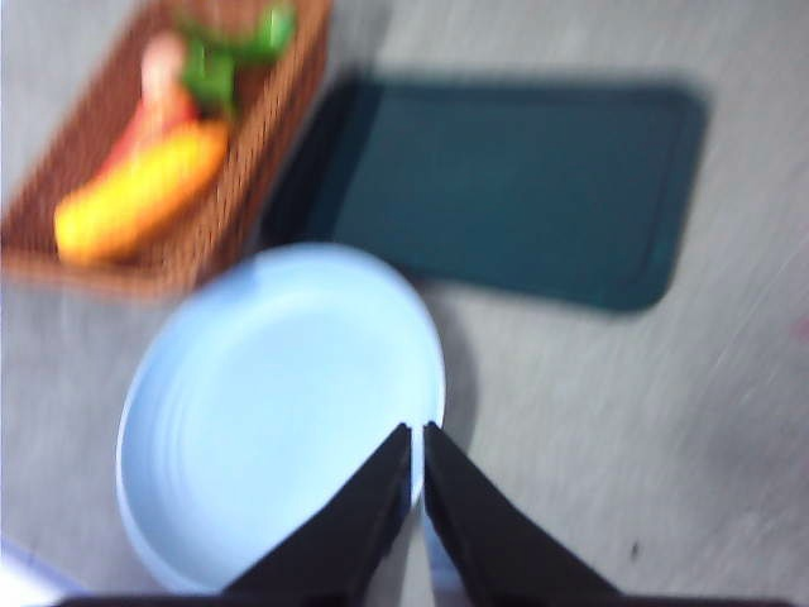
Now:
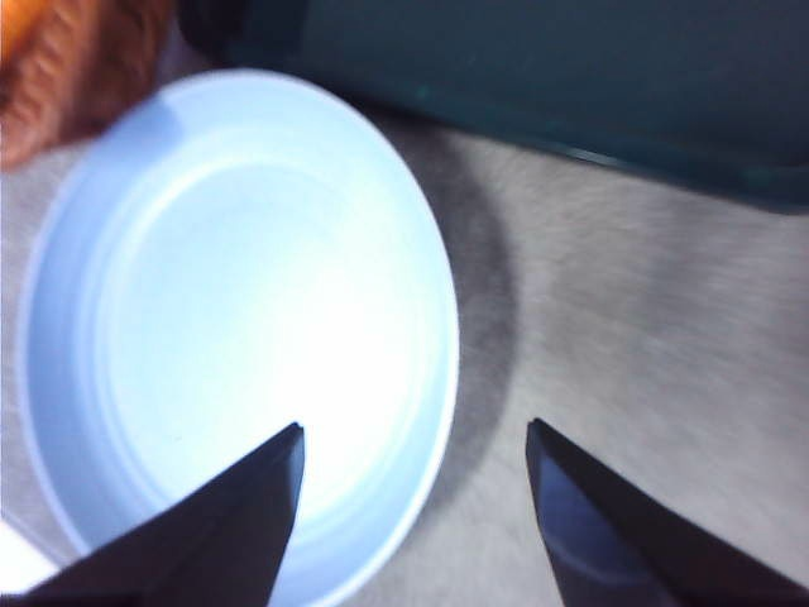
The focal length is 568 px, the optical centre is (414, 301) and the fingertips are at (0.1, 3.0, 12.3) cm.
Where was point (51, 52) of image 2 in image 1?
[202, 228]
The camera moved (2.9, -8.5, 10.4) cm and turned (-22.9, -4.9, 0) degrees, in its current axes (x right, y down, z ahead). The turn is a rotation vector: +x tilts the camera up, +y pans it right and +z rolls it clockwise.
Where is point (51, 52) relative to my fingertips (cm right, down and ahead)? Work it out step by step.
Match in image 1: (202, 228)
Lens distortion: small
With the camera's turn undone = (202, 228) rotated by (22.9, 4.9, 0) degrees = (230, -23)
Disparity in x = 230 − 51 = 179 px
Pixels from centre = 230 − 414 = -184 px
Depth = (focal length × move right − pixels from centre × move ahead) ÷ disparity = (568 × 2.9 − (-184) × 10.4) ÷ 179 = (1647.2 − (-1913.6)) ÷ 179 = 3560.8 ÷ 179 = 19.9 cm
Right of the camera = (x − centre x) × depth ÷ focal length = (51 − 414) × 19.9 ÷ 568 = -12.7 cm
Down from the camera = (y − centre y) × depth ÷ focal length = (52 − 301) × 19.9 ÷ 568 = -8.7 cm
Offset = (right, down, depth) − fingertips = (-12.7, -8.7, 19.9) − (0.1, 3.0, 12.3) = (-12.8, -11.7, 7.6) cm
Is that point where the fingertips would close? no
